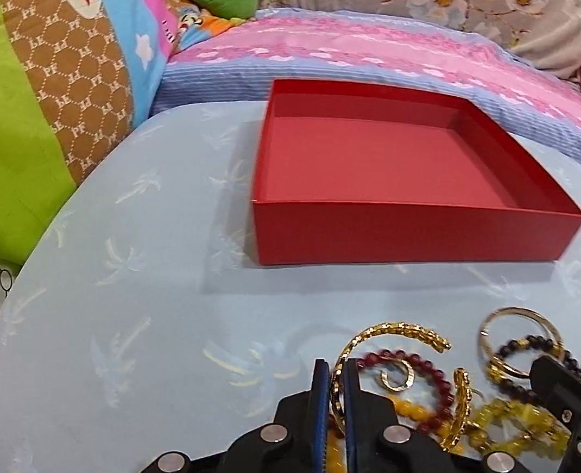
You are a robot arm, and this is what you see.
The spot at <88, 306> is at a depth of 18.5 cm.
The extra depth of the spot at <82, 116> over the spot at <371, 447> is 22.8 cm.
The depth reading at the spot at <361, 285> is 19.6 cm.
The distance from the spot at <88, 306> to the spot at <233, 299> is 10.0 cm.
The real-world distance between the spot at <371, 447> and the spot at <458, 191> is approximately 26.5 cm.
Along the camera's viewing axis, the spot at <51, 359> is 15.6 cm out.
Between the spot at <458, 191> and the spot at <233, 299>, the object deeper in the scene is the spot at <458, 191>.
